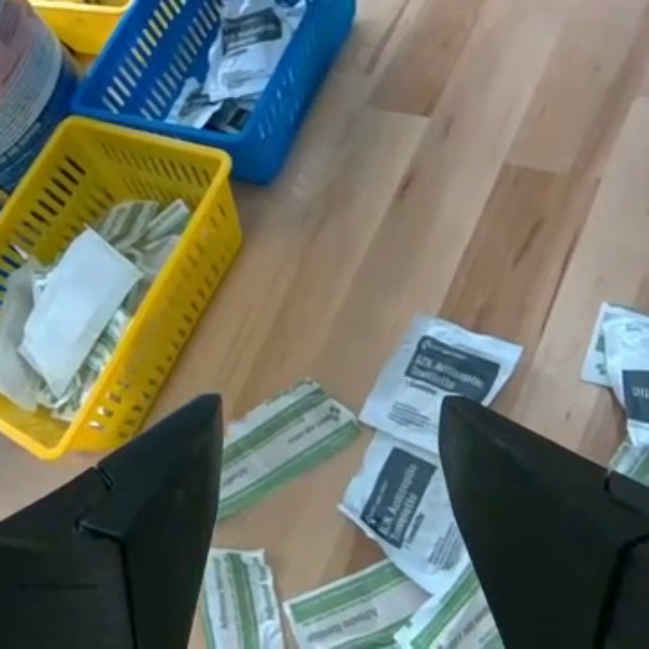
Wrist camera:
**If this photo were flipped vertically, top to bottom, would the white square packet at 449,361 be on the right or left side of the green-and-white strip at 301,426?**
Right

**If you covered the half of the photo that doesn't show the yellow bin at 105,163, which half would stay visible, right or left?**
Left

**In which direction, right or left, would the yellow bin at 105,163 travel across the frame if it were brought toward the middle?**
Right

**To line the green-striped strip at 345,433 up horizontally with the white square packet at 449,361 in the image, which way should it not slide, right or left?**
Left

